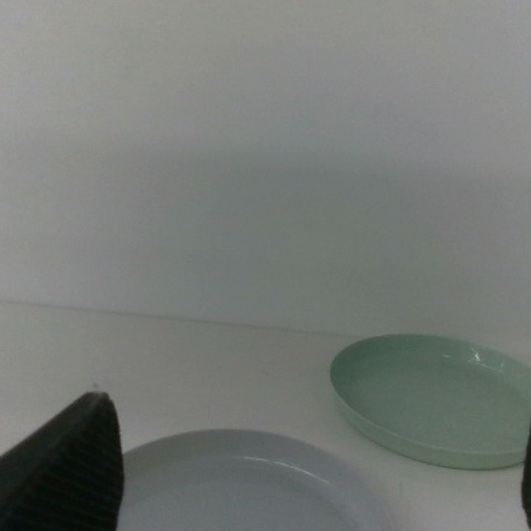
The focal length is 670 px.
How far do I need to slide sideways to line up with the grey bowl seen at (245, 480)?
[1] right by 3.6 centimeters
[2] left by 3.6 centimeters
[2]
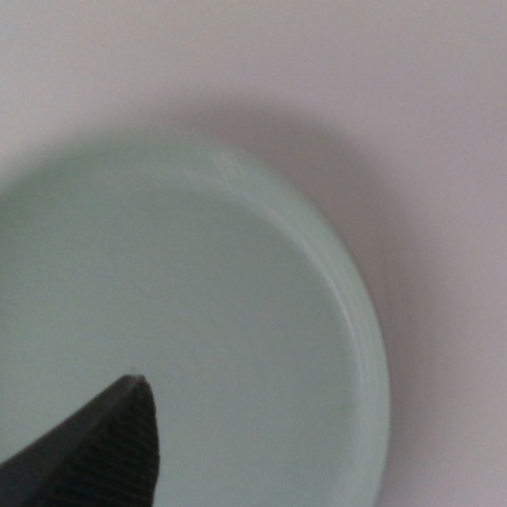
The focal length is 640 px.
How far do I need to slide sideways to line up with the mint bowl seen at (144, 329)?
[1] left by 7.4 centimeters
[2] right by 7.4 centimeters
[1]
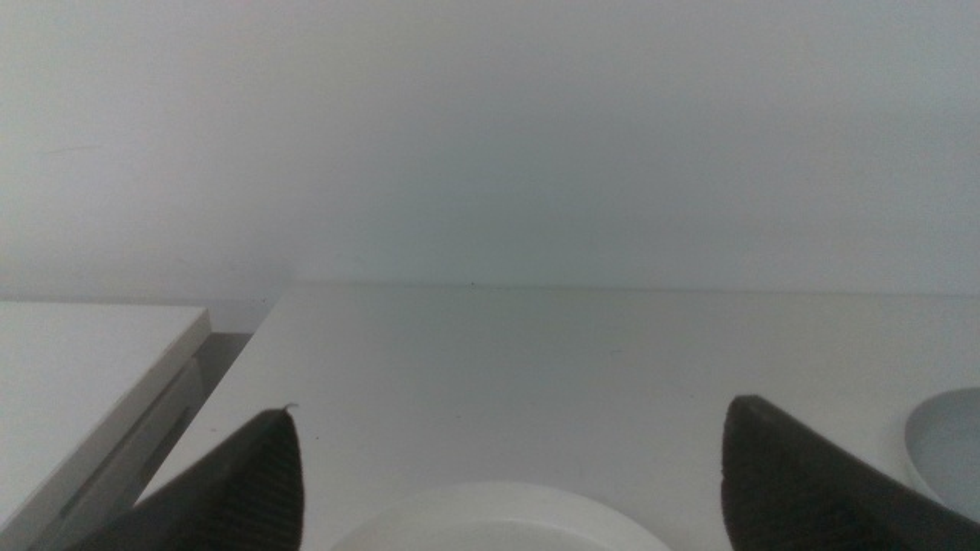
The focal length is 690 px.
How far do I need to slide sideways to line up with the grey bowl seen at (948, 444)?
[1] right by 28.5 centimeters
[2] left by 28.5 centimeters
[1]
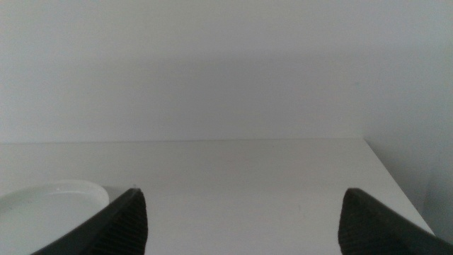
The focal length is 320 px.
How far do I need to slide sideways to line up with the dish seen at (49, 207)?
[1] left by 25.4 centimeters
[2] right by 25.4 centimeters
[1]
